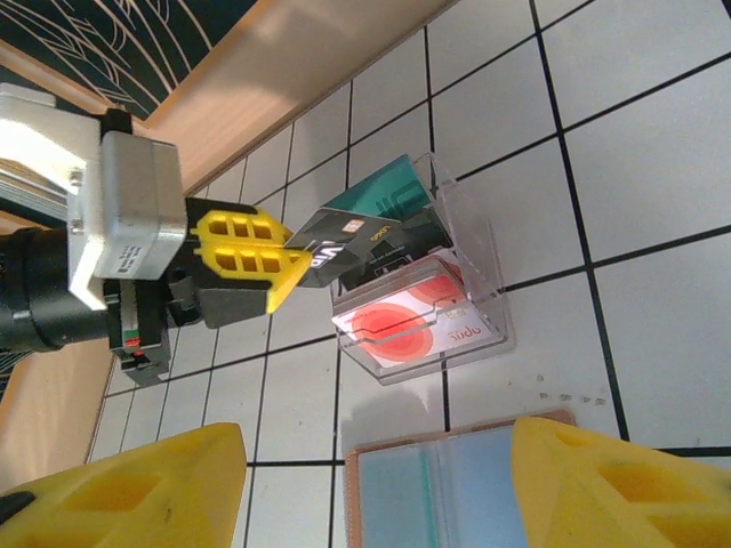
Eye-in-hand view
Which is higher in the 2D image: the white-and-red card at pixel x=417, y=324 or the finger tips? The white-and-red card at pixel x=417, y=324
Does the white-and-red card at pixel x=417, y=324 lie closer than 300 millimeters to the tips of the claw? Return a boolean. True
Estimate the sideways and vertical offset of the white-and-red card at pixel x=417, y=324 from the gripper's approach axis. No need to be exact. 0.03 meters to the right, 0.08 meters down
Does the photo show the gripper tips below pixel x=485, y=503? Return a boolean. False
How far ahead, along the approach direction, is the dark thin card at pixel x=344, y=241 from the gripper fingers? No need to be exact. About 0.17 meters
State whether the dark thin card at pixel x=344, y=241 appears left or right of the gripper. Left
